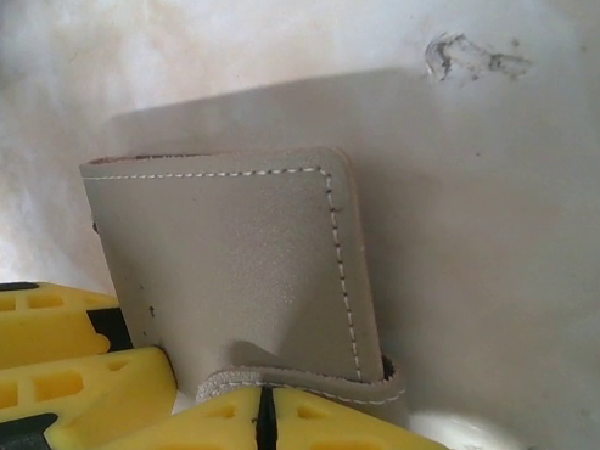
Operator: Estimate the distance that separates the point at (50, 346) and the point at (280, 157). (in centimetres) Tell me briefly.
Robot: I get 9.8 centimeters.
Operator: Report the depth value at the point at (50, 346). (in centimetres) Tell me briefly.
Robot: Its depth is about 13.2 centimeters.
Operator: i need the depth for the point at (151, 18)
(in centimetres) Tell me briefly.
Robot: The point at (151, 18) sits about 10.4 centimeters away.
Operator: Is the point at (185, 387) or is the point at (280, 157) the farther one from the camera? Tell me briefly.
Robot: That would be the point at (185, 387).
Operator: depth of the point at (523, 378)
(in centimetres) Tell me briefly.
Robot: 8.4 centimeters.
